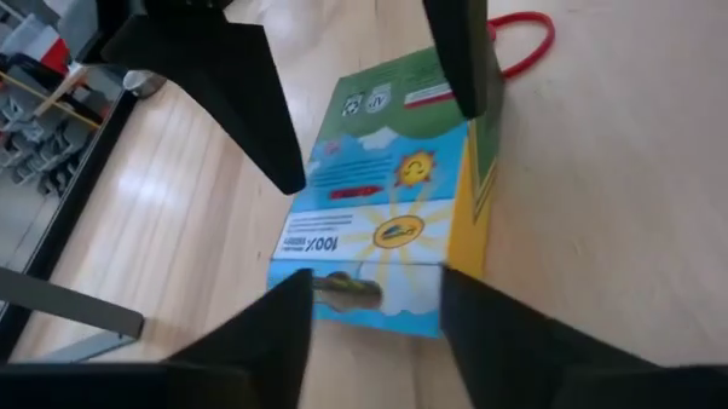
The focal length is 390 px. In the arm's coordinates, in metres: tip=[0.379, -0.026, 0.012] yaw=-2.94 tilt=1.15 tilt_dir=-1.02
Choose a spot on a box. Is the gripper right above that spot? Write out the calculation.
Box: at (391, 218)
Where the gripper would land: (380, 289)
Error right in the picture ≈ 0.007 m
Error up in the picture ≈ 0.020 m
Picture right, in the arm's axes = (cos(yaw), sin(yaw)) = (cos(-2.94), sin(-2.94)) = (-0.980, -0.200)
Picture up, in the arm's axes = (-sin(yaw), cos(yaw)) = (0.200, -0.980)
Move = error right * picture right + error up * picture up = 0.007 * (-0.980, -0.200) + 0.020 * (0.200, -0.980) = (-0.003, -0.021) m
Goal = tip + move = (0.379, -0.026) + (-0.003, -0.021) = (0.376, -0.047) m
Distance to move = sqrt((-0.003)^2 + (-0.021)^2) = 0.021 m
Lined up (within 0.02 m)? 0.021 >= 0.02, so no
